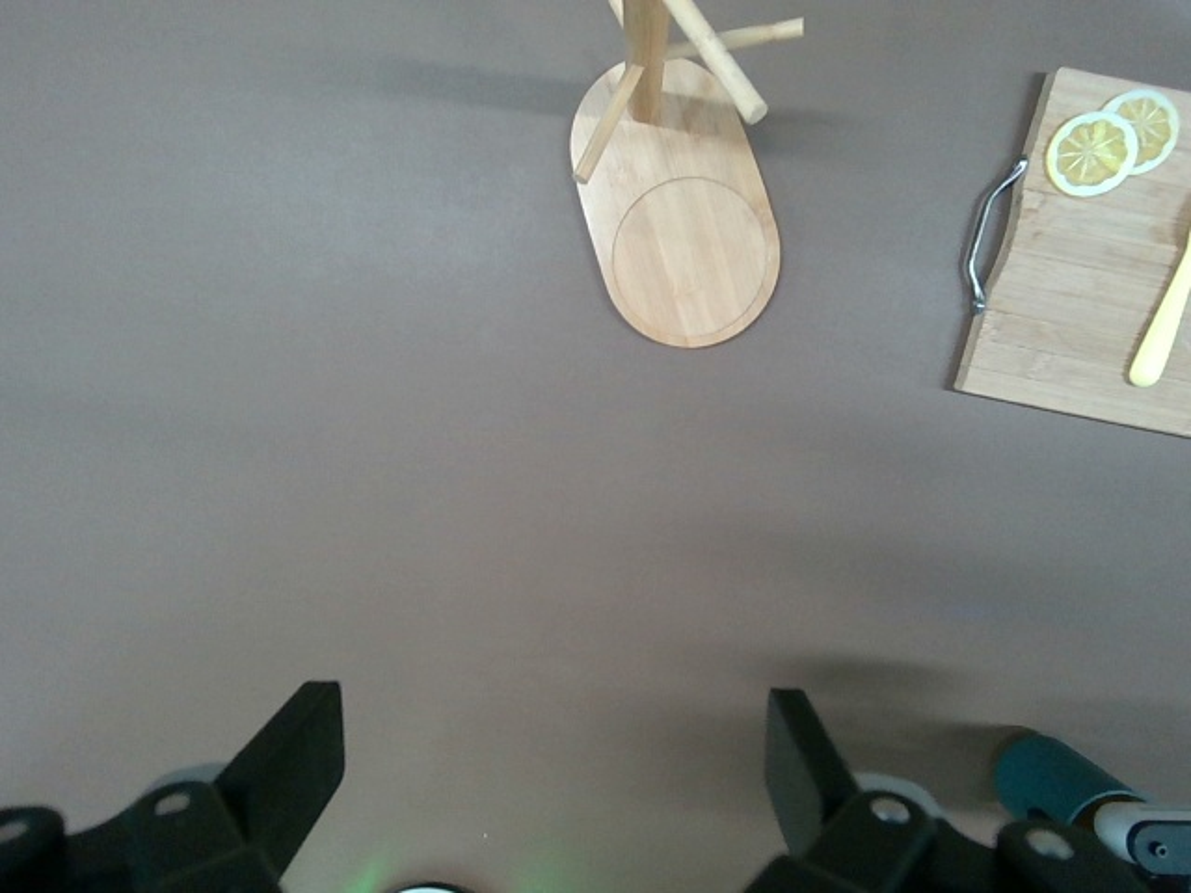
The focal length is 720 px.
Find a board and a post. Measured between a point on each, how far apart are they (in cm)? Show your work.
Board: pixel (676, 203), depth ≈ 55.1 cm
Post: pixel (652, 41), depth ≈ 38.1 cm
Offset across the image ≈ 4.1 cm
Depth offset = 55.1 - 38.1 = 17.0 cm
Straight-line distance = sqrt(offset across the image^2 + depth offset^2) = sqrt(4.1^2 + 17.0^2) = 17.5 cm
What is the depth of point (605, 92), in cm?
53.9
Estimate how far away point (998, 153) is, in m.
0.544
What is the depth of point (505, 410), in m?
0.598
